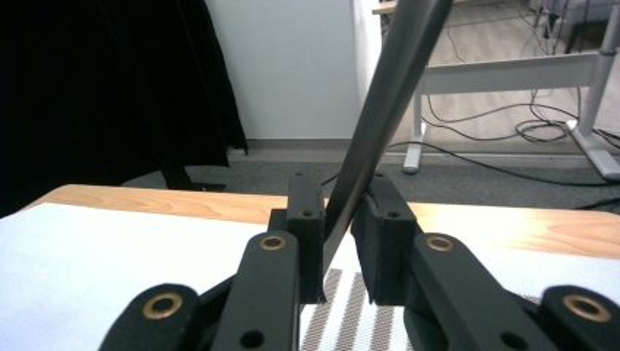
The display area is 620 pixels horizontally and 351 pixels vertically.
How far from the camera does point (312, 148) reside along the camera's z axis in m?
1.90

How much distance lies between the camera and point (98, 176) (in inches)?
54.57

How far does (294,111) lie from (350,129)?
1.092 ft

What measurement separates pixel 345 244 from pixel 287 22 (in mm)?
1521

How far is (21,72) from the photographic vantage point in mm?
1110

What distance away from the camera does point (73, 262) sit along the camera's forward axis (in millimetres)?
344

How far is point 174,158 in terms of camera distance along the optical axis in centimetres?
154.7

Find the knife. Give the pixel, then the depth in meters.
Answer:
(388, 95), 0.072 meters

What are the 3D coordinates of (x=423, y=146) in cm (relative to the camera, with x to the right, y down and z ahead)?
(59.9, -14.8, 167.2)

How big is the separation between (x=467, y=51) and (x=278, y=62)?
1.95 meters

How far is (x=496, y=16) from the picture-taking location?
11.711 ft

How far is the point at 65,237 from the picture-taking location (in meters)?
0.39

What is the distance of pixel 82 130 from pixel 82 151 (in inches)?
3.34

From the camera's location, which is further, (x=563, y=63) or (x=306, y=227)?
(x=563, y=63)

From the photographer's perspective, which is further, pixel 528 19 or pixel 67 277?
pixel 528 19

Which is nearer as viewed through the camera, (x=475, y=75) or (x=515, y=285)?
(x=515, y=285)

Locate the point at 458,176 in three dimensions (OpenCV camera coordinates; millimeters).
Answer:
(661, 5, 1407)

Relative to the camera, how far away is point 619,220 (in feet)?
0.94
